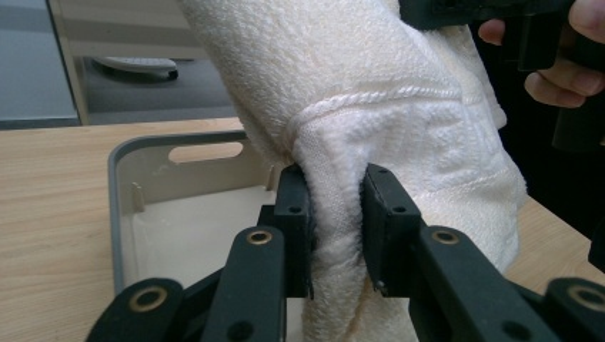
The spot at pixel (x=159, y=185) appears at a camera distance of 34.9 cm.
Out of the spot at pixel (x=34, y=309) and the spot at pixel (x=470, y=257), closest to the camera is the spot at pixel (x=470, y=257).
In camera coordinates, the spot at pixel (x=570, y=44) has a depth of 18.5 cm.
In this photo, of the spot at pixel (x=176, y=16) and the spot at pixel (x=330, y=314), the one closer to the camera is the spot at pixel (x=330, y=314).
